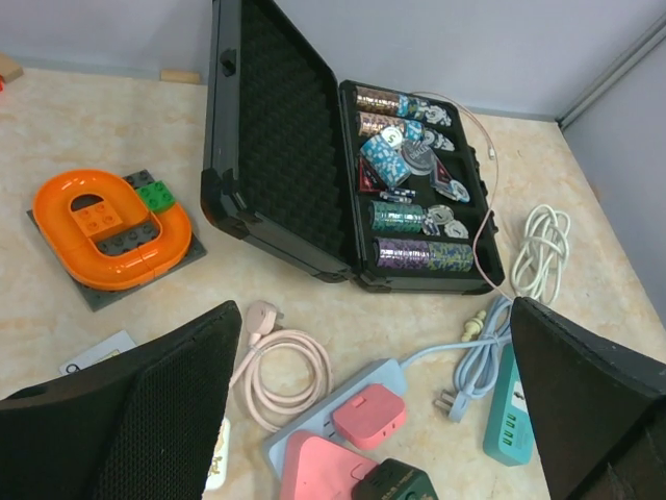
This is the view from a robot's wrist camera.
**Let me know the depth of the plug @ (368, 414). No need to be exact.**
~447 mm

**Tell me the distance from the viewpoint to the spot at pixel (549, 364). No need to be exact.**
~110 mm

**Let me check the distance from the socket @ (390, 378) to the spot at pixel (659, 220). No need to be exact.**
~678 mm

**Taking depth into account, what's the distance between the spot at pixel (317, 225) and the plug @ (368, 414)? No need to be exact.**
~211 mm

**Roughly how far is the spot at pixel (599, 355) from the spot at pixel (206, 432) in the actual scene? No need to be exact.**
~98 mm

**Depth estimate for the spot at pixel (230, 369), please. No need to be exact.**
~139 mm

**How far away does the socket @ (390, 378) sit from the point where this was shot? No need to be exact.**
~510 mm

**Compute the depth of the spot at pixel (599, 355) in camera coordinates. No need to be exact.**
~91 mm

